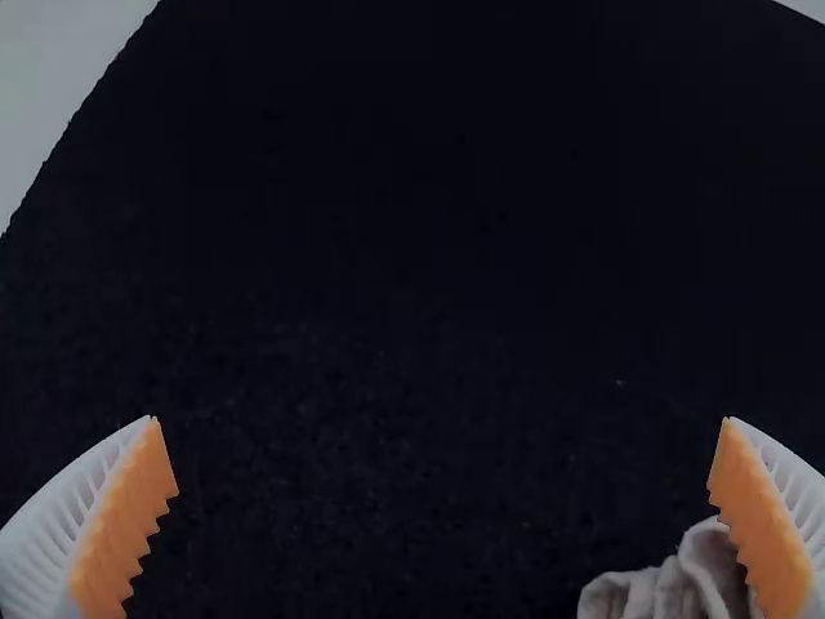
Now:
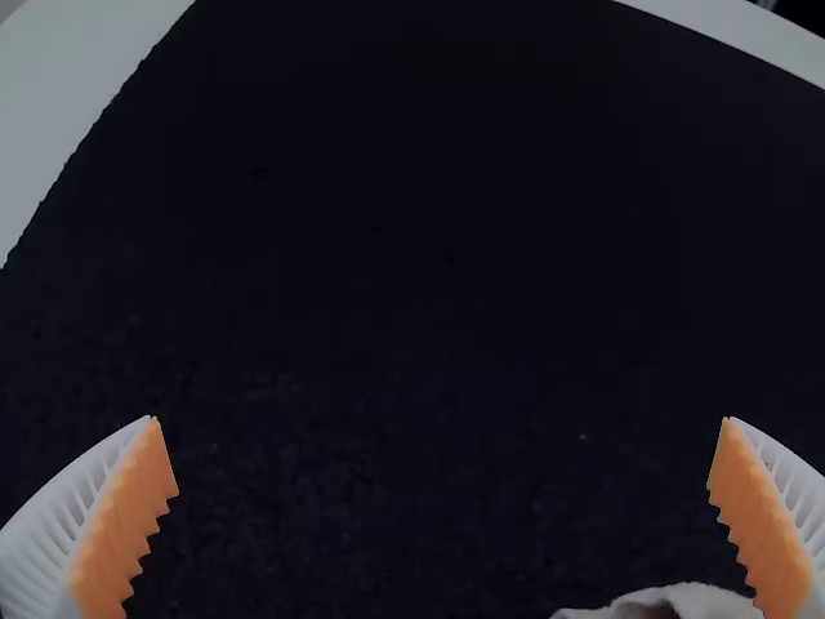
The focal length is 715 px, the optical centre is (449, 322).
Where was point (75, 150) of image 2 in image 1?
[79, 107]
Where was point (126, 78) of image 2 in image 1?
[130, 36]
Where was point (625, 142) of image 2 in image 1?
[645, 85]
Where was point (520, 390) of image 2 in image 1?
[549, 335]
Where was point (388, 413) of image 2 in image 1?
[412, 362]
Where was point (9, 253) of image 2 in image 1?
[12, 216]
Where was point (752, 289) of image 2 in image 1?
[779, 232]
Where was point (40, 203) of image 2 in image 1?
[43, 163]
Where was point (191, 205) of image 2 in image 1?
[199, 156]
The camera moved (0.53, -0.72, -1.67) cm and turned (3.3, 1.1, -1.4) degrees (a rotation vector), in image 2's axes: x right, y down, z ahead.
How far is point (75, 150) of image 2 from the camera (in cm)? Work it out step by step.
Same point in image 1: (79, 107)
Lens distortion: too large to triangulate
Depth by eye ≈ 38.1 cm
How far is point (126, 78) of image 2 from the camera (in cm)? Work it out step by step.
Same point in image 1: (130, 36)
Lens distortion: too large to triangulate
Depth by eye ≈ 43.6 cm
